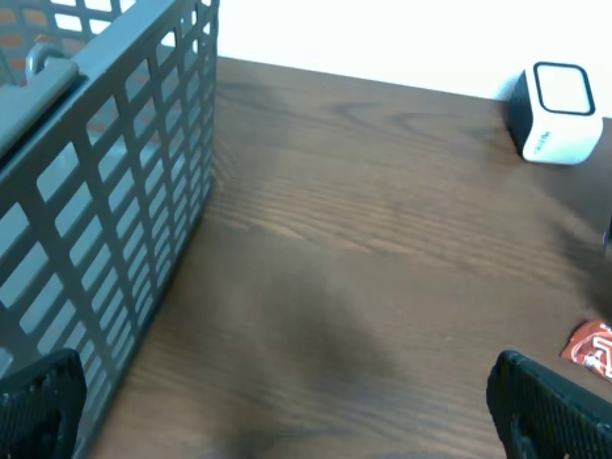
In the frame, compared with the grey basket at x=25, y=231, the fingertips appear lower.
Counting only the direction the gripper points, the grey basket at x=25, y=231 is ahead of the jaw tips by 66 millimeters.
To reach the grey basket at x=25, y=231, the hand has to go left.
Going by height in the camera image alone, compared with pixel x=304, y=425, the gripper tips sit higher.
